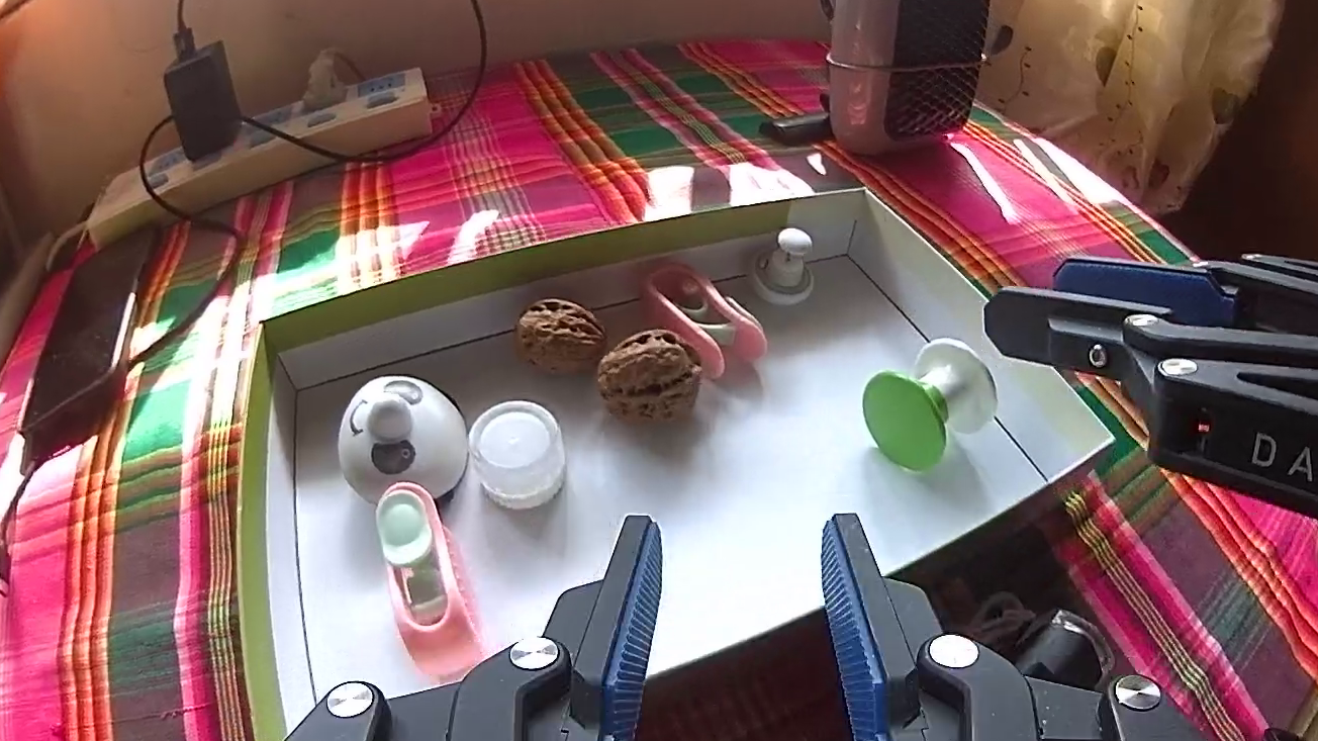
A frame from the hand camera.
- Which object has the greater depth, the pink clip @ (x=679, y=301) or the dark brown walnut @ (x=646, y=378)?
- The pink clip.
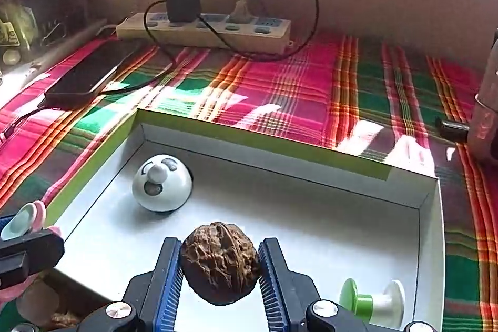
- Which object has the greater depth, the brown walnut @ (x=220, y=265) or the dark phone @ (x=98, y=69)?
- The dark phone.
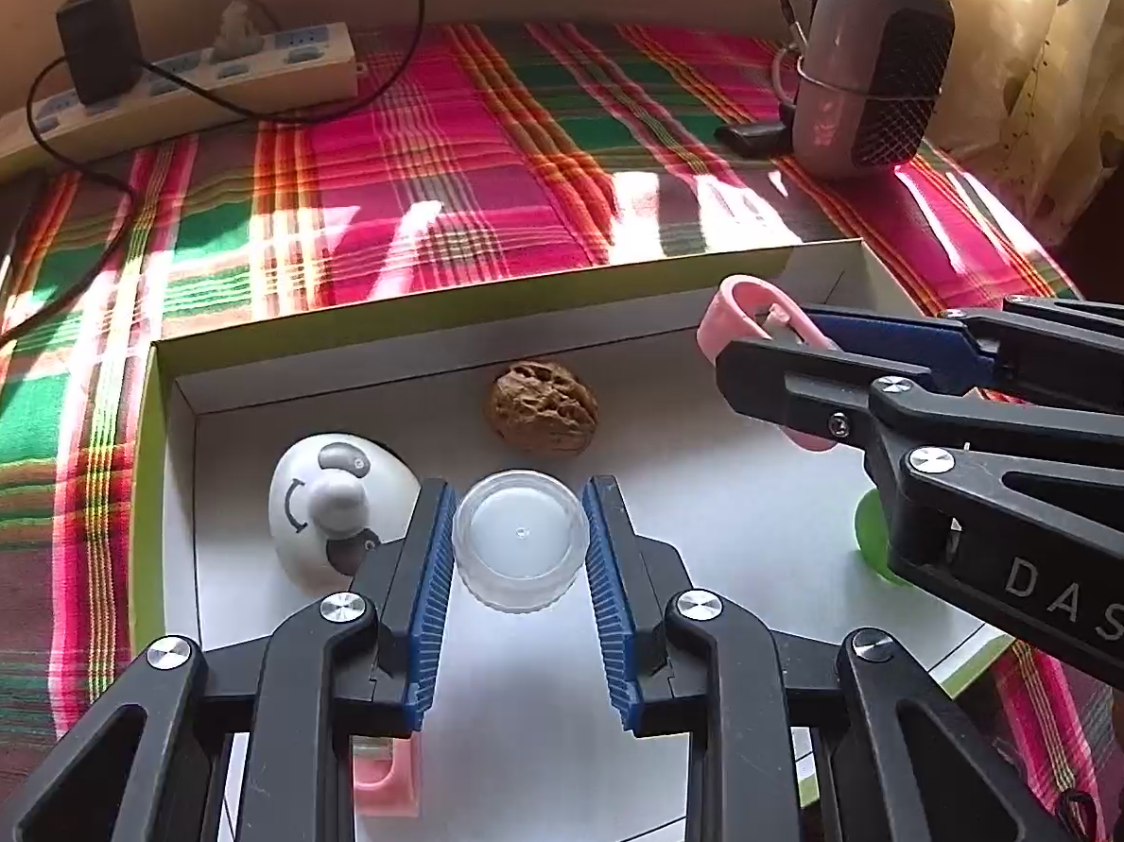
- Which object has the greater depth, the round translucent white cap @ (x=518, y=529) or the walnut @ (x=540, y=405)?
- The walnut.
